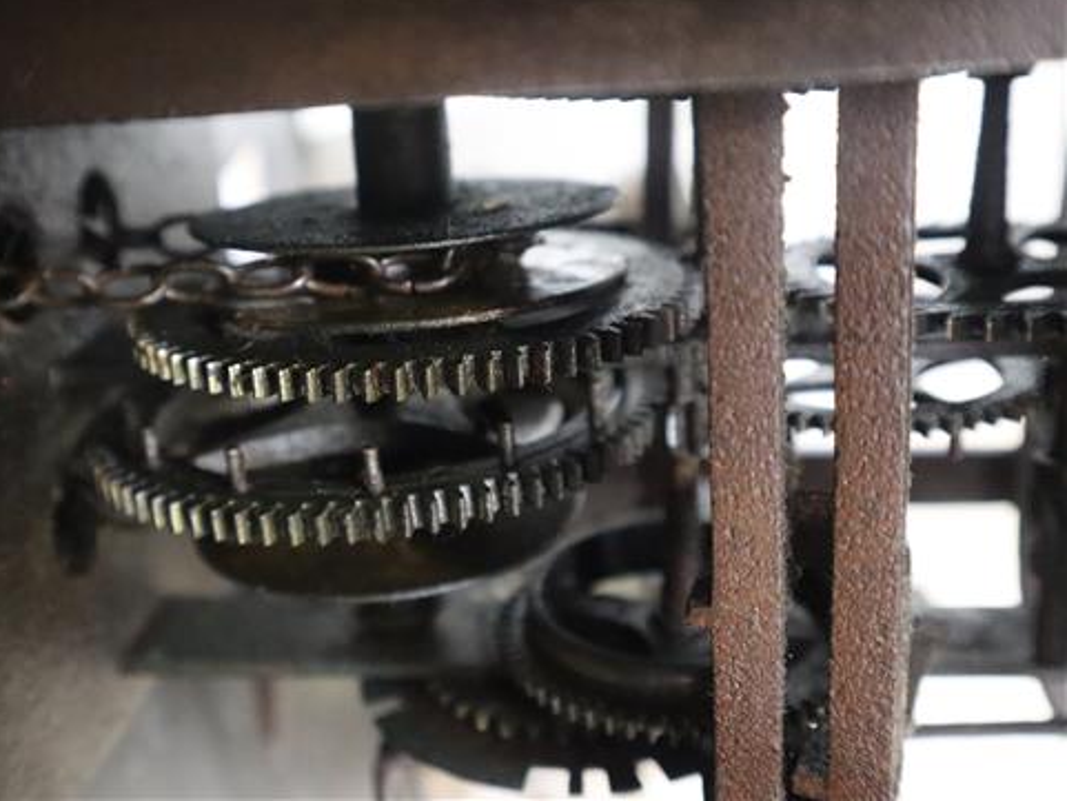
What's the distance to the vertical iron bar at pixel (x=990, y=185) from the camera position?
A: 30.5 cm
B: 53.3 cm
A
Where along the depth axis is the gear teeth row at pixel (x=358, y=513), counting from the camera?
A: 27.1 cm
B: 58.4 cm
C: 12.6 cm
A
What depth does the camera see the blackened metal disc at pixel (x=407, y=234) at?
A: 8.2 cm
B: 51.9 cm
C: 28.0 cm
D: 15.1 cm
C
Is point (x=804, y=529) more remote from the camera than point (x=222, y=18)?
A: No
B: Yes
B
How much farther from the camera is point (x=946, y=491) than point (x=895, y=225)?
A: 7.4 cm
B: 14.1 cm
B
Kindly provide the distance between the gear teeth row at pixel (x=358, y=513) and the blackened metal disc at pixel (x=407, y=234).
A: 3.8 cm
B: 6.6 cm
A
